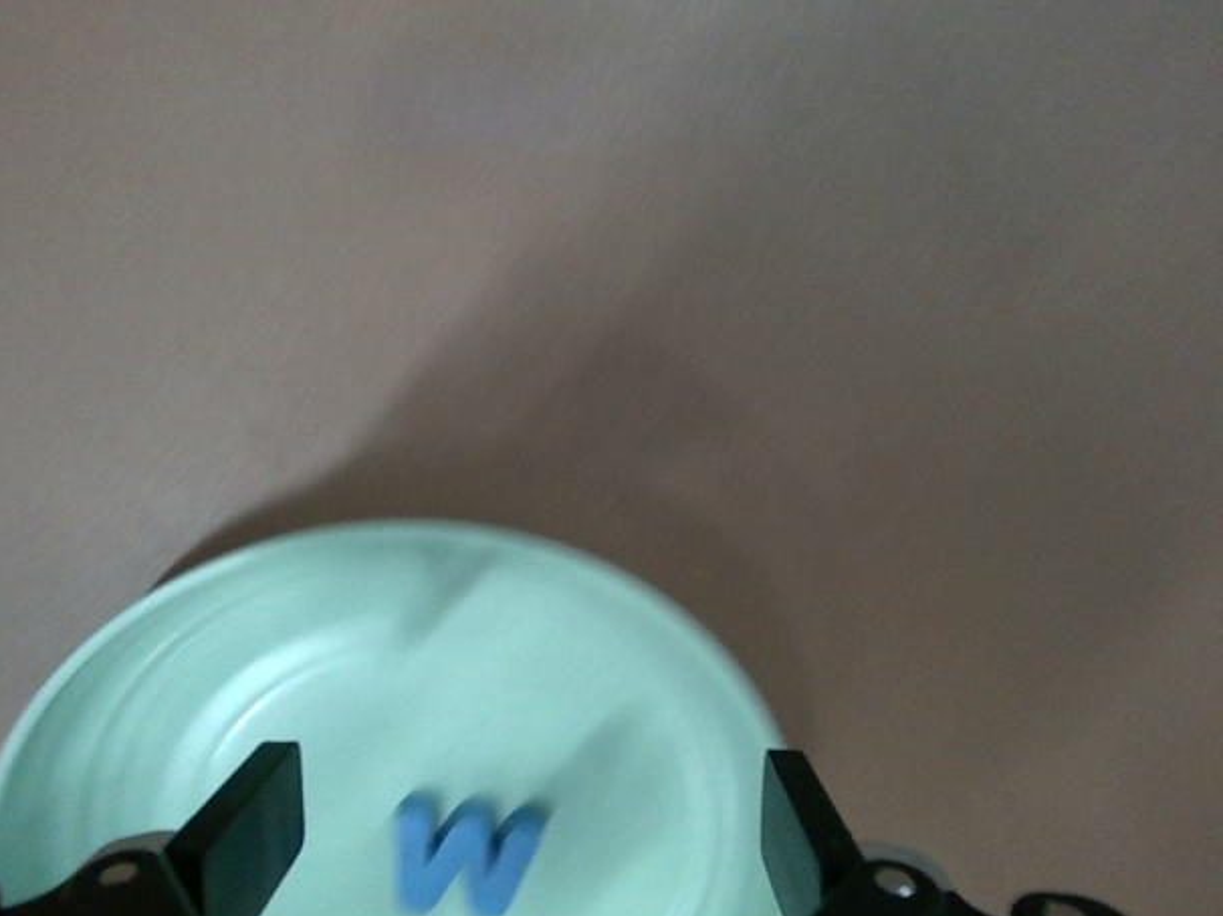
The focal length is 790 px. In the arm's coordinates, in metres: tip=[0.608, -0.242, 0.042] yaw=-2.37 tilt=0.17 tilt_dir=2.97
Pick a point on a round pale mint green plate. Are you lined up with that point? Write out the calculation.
Round pale mint green plate: pixel (459, 664)
Going straight down, the gripper lands at: (527, 691)
Gap right in the image ≈ -0.017 m
Gap up in the image ≈ 0.008 m
Image right, in the arm's axes = (cos(yaw), sin(yaw)) = (cos(-2.37), sin(-2.37)) = (-0.717, -0.697)
Image up, in the arm's axes = (-sin(yaw), cos(yaw)) = (0.697, -0.717)
Move = gap right * image right + gap up * image up = -0.017 * (-0.717, -0.697) + 0.008 * (0.697, -0.717) = (0.018, 0.006) m
Target = tip + move = (0.608, -0.242) + (0.018, 0.006) = (0.626, -0.236) m
Length of the move = sqrt(0.018^2 + 0.006^2) = 0.019 m
Lined up (within 0.02 m)? 0.019 < 0.02, so yes
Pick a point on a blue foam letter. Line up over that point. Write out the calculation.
Blue foam letter: pixel (493, 858)
Going straight down, the gripper lands at: (527, 691)
Gap right in the image ≈ -0.011 m
Gap up in the image ≈ -0.047 m
Image right, in the arm's axes = (cos(yaw), sin(yaw)) = (cos(-2.37), sin(-2.37)) = (-0.717, -0.697)
Image up, in the arm's axes = (-sin(yaw), cos(yaw)) = (0.697, -0.717)
Move = gap right * image right + gap up * image up = -0.011 * (-0.717, -0.697) + (-0.047) * (0.697, -0.717) = (-0.025, 0.041) m
Target = tip + move = (0.608, -0.242) + (-0.025, 0.041) = (0.583, -0.201) m
Length of the move = sqrt((-0.025)^2 + 0.041^2) = 0.048 m
Lined up before the move (within 0.02 m)? 0.048 >= 0.02, so no
